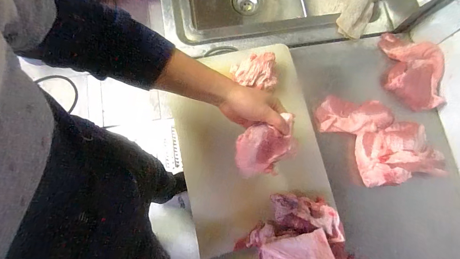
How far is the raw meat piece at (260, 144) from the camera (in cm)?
43.5
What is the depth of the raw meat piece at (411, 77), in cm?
59.8
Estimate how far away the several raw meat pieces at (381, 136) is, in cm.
56.2
